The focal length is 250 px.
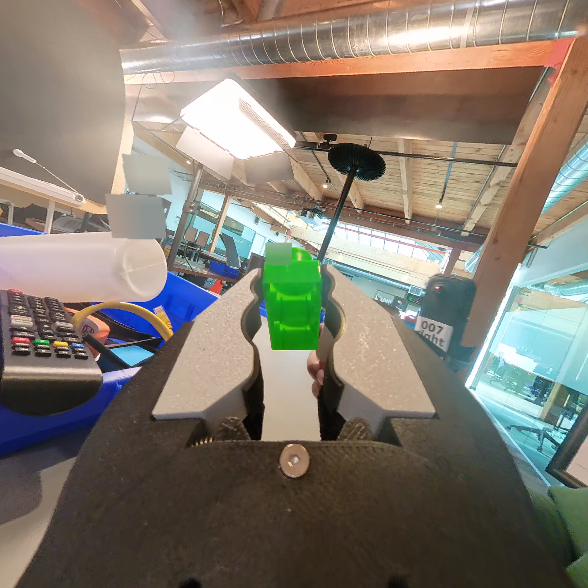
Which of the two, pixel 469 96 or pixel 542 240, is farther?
pixel 542 240

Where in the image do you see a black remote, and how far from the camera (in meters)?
[41,334], 0.164 meters

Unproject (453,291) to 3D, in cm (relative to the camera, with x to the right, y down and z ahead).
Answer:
(16.1, -0.3, 24.9)

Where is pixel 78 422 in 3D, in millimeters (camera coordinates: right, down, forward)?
(-152, 91, 174)

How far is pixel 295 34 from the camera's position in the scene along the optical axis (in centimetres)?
179.3

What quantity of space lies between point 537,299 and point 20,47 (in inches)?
233.51

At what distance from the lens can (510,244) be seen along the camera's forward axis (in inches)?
56.78

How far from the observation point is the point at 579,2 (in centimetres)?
111.8

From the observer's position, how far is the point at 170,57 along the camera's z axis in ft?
8.246

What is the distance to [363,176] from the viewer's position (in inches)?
69.37

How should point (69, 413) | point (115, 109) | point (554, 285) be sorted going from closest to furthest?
point (69, 413), point (115, 109), point (554, 285)

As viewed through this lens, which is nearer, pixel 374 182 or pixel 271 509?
pixel 271 509

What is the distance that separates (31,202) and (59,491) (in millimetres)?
1963

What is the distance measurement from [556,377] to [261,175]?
4.566 meters

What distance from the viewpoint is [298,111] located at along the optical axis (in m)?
2.455

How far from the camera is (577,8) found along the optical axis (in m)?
1.133

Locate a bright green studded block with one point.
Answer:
[292,305]

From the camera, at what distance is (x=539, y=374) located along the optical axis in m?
3.517

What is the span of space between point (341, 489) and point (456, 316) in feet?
0.827
